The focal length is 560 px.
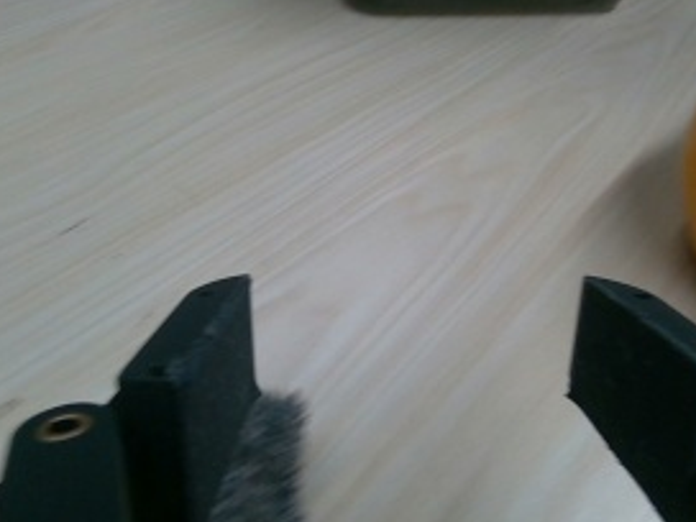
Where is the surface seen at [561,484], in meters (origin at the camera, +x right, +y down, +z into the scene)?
(0.064, 0.067, 0.162)

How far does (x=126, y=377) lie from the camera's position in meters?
0.068

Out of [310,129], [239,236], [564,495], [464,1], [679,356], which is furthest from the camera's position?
[464,1]

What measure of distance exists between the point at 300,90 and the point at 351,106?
30mm

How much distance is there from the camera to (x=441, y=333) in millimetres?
198

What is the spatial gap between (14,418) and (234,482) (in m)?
0.074

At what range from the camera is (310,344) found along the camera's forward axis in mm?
194

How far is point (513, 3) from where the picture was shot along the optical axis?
366 mm

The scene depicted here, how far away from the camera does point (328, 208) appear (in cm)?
24.0

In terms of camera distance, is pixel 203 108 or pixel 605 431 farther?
pixel 203 108

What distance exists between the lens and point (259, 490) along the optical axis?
15.8cm

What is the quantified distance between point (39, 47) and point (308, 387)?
0.891 feet

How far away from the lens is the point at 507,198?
0.248m

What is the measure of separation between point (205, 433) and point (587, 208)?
217 mm

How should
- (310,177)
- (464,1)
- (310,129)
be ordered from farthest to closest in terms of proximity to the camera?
(464,1) > (310,129) > (310,177)

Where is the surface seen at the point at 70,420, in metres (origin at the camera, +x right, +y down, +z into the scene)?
(-0.033, 0.019, 0.067)

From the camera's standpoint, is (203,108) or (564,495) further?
(203,108)

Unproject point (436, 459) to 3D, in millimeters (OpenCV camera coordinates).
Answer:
(27, 61, 167)

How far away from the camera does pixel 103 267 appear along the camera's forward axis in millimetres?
215

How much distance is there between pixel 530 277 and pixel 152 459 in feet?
0.582

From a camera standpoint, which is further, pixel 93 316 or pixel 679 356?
pixel 93 316

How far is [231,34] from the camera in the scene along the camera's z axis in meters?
0.340

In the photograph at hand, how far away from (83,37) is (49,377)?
23.6cm
